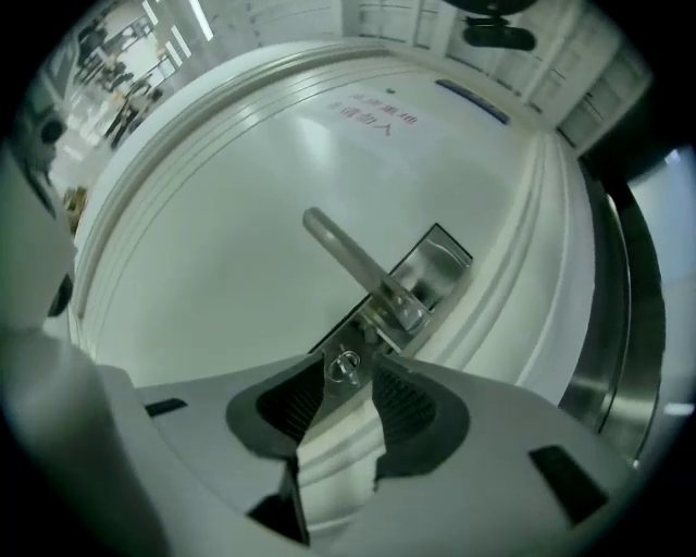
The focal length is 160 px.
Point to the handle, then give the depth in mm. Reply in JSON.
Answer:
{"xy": [355, 262], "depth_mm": 126}

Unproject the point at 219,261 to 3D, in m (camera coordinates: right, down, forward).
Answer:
(-0.184, -0.021, 0.198)

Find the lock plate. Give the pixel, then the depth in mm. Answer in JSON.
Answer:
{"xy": [435, 267], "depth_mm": 185}

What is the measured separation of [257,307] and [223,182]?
0.24 metres

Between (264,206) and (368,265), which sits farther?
(264,206)

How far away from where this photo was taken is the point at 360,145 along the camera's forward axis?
23.7cm

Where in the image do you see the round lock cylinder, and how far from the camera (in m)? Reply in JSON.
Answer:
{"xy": [345, 366], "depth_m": 0.158}

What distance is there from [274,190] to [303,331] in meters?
0.20

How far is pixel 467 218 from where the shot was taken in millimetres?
205

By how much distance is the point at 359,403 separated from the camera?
0.15 meters

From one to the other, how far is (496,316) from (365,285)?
15.1 centimetres

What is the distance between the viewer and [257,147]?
24.2 cm

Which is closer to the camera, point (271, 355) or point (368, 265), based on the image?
point (368, 265)

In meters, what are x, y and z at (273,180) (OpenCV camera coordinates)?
(-0.118, -0.151, 0.223)

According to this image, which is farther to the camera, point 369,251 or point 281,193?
point 281,193

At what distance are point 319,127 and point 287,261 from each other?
0.27 m

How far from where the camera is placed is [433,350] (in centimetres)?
15.0

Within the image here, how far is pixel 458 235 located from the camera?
0.20 metres

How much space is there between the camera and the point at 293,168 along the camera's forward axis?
227 mm

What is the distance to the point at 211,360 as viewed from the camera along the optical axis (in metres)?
0.17
